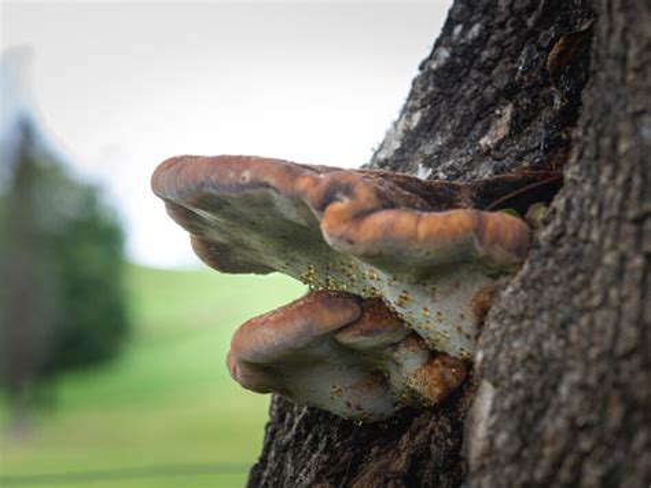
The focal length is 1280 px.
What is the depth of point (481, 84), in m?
0.85
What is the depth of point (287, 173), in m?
0.64
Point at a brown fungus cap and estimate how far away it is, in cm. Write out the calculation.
Position in the image: (353, 233)
Endpoints: (153, 186), (515, 268)
Size in pixels = sqrt((515 - 153)^2 + (268 - 186)^2) = 371 px
Real size ≈ 19.0 cm
Distance from the camera = focal length * real size / size in pixels = 1280 * 19.0 / 371 = 65.6 cm
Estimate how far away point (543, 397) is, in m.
0.60
